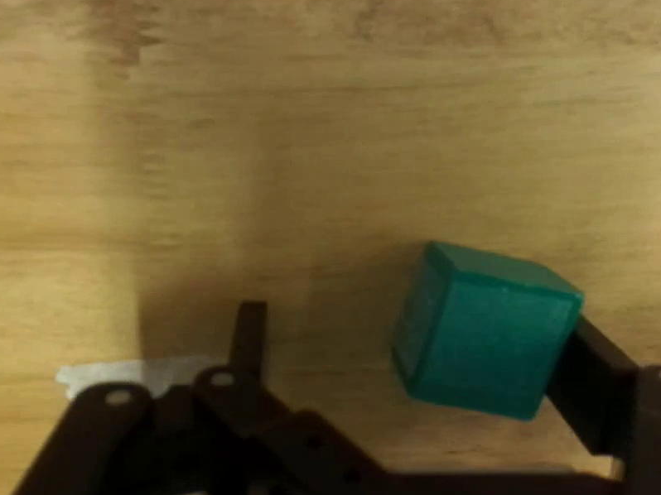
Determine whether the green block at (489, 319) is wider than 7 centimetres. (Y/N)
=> N.
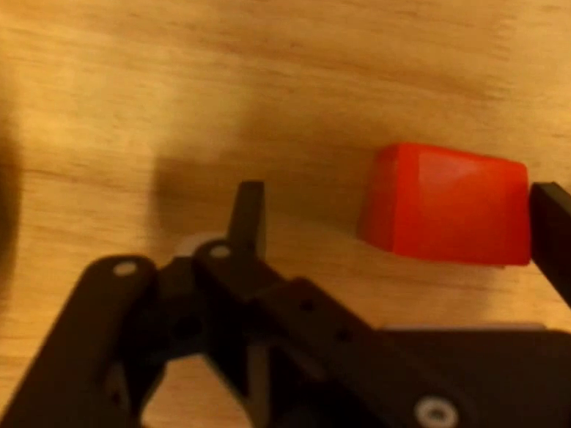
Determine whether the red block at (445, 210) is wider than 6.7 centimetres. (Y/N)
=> N.
